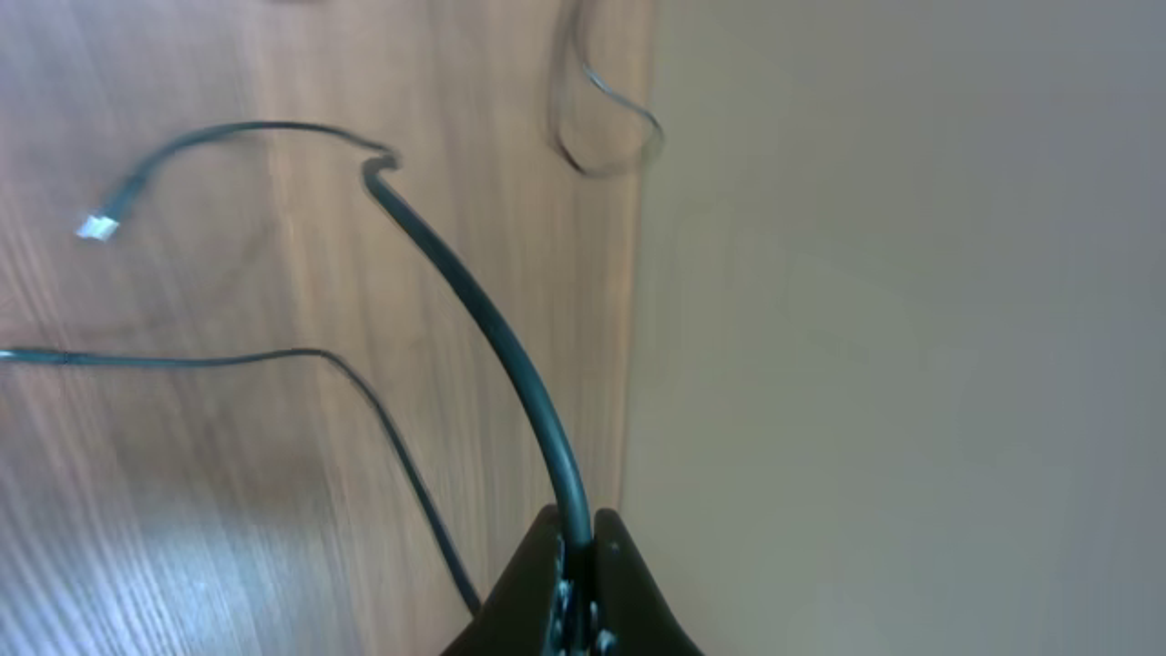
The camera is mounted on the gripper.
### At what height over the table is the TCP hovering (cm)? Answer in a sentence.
The drop is 36.0 cm.

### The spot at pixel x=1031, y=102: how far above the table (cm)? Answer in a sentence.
It's 33.7 cm up.

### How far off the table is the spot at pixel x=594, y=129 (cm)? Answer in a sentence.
It's 0.0 cm up.

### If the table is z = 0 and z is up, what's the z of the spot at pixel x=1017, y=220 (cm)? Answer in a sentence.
Its height is 35.0 cm.

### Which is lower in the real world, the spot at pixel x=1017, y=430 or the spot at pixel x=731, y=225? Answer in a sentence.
It's the spot at pixel x=731, y=225.

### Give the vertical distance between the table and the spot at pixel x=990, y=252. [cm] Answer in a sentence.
It's 34.0 cm up.

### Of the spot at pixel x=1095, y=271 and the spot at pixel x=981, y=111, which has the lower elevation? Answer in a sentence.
The spot at pixel x=981, y=111 is lower.

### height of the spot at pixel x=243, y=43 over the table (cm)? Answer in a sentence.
It's 0.0 cm up.

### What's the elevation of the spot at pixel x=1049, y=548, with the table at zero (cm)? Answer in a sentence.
It's 44.0 cm up.

